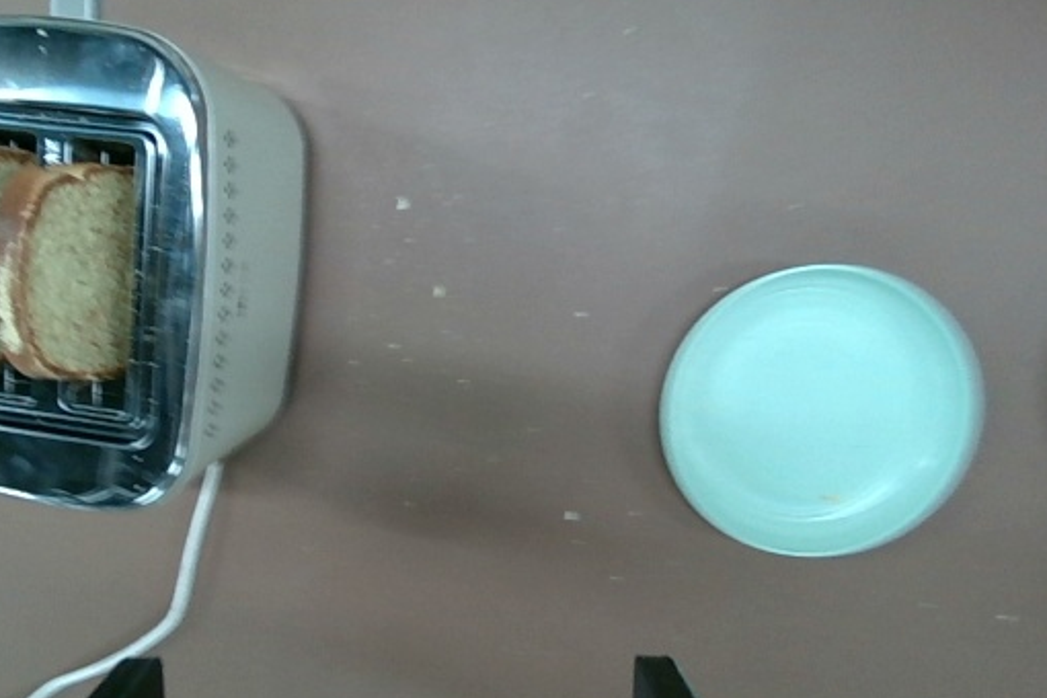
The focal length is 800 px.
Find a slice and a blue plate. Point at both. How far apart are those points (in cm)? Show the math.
Slice: pixel (64, 235), depth ≈ 37.3 cm
Blue plate: pixel (822, 403), depth ≈ 54.0 cm
Offset in the image plane ≈ 44.3 cm
Depth offset = 54.0 − 37.3 = 16.7 cm
Total distance = √(offset in the image plane² + depth offset²) = √(44.3² + 16.7²) = 47.3 cm
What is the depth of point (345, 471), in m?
0.59
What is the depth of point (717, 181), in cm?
53.0
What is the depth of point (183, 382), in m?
0.41
